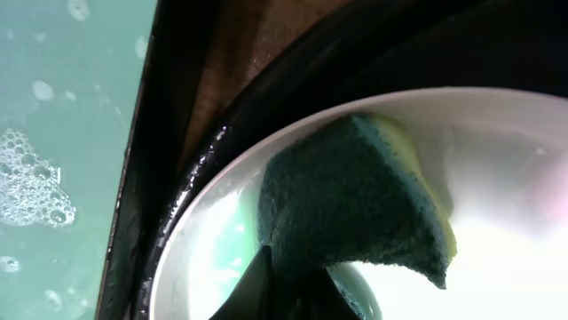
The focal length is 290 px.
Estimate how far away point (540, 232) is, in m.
0.10
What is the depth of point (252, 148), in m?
0.10
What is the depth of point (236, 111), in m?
0.10
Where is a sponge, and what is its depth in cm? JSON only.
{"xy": [351, 208], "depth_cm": 9.3}
